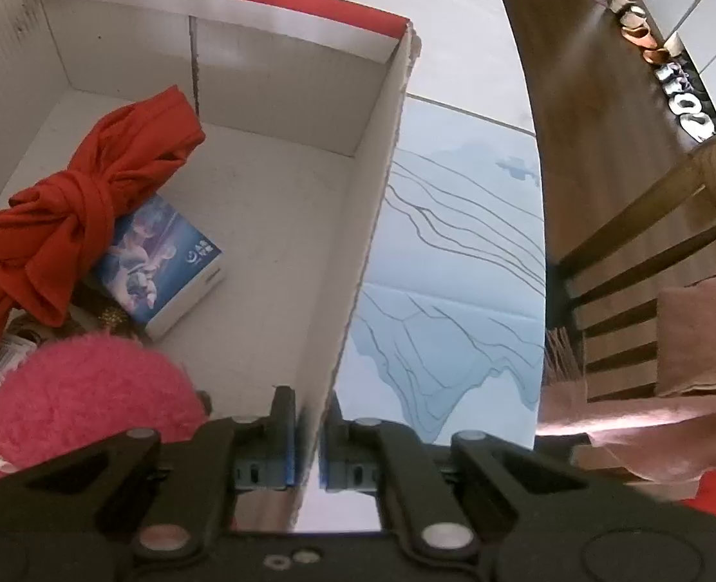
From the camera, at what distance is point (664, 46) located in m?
1.874

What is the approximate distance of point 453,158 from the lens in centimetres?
29.0

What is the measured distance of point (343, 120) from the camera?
24.6 centimetres

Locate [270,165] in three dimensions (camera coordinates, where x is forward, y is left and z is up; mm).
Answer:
(257, 47, 69)

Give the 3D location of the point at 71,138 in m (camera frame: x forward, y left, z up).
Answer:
(0.232, 0.161, 0.088)

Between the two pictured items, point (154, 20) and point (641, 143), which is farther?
point (641, 143)

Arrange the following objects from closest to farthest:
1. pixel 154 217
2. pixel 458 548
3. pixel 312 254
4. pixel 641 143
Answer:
pixel 458 548
pixel 154 217
pixel 312 254
pixel 641 143

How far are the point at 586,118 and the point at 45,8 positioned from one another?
6.062ft

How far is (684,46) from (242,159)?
256.9 centimetres

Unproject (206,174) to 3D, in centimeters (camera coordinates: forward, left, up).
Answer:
(24.6, 8.0, 6.3)

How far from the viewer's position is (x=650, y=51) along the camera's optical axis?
1.925 meters

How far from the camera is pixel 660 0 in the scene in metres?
1.850

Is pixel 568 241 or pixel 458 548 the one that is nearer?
pixel 458 548

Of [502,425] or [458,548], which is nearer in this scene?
[458,548]

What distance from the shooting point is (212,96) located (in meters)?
0.242

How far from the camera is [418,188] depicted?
0.902 ft

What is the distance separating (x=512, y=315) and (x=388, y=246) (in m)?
0.079

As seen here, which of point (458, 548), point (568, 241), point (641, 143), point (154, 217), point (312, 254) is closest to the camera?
point (458, 548)

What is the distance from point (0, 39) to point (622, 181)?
1786mm

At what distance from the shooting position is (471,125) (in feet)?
0.999

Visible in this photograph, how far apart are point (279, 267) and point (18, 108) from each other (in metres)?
0.170

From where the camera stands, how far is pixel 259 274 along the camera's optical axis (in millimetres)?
232

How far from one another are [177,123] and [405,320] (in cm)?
14.4
